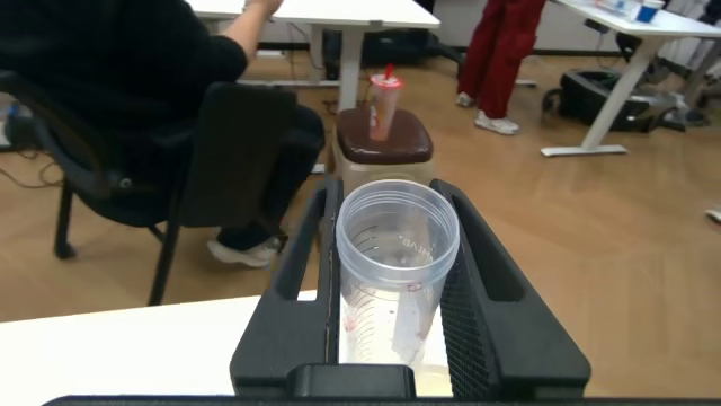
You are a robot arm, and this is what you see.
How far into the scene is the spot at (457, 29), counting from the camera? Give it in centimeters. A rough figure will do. 308 centimeters
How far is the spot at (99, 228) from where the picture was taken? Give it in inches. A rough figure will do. 53 inches
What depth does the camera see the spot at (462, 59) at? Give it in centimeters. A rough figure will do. 267 centimeters
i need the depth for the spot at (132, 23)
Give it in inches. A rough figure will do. 22 inches
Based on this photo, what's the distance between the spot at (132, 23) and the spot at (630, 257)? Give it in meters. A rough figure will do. 1.84 meters
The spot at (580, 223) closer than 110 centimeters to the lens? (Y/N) N
